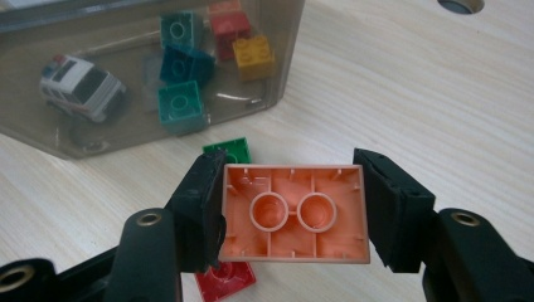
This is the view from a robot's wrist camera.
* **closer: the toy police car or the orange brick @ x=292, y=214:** orange brick
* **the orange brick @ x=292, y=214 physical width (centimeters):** 2.9
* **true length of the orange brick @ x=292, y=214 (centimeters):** 4.5
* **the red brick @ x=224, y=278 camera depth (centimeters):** 16.4
